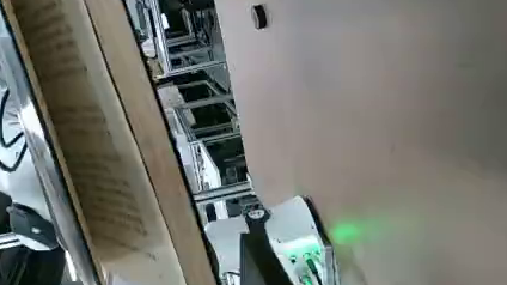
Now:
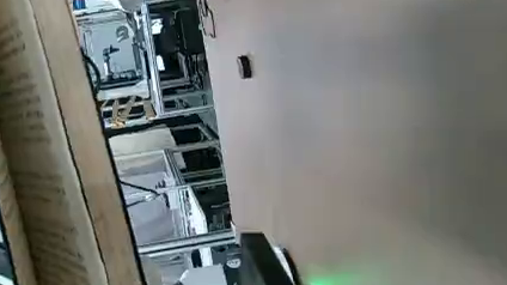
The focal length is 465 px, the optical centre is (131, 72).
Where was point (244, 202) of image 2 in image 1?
[259, 156]
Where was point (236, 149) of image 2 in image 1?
[251, 102]
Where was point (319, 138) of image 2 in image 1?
[343, 83]
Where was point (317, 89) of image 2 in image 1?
[340, 33]
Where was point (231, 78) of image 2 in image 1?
[244, 29]
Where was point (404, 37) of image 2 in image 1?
out of view
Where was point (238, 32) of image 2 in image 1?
out of view
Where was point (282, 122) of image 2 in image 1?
[301, 70]
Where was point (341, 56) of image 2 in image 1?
out of view
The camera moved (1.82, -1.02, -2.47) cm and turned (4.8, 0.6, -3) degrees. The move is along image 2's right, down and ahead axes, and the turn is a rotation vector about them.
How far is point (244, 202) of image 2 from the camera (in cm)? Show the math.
Same point in image 1: (259, 156)
Lens distortion: small
With the camera's turn undone = (259, 156) rotated by (-4.8, -0.6, 3) degrees = (251, 203)
Parallax in x = 251 - 244 = 7 px, too small to triangulate
Depth ≈ 140.9 cm
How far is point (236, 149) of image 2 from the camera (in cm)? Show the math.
Same point in image 1: (251, 102)
Lens distortion: small
With the camera's turn undone = (251, 102) rotated by (-4.8, -0.6, 3) degrees = (244, 147)
Parallax in x = 244 - 236 = 8 px, too small to triangulate
Depth ≈ 140.6 cm
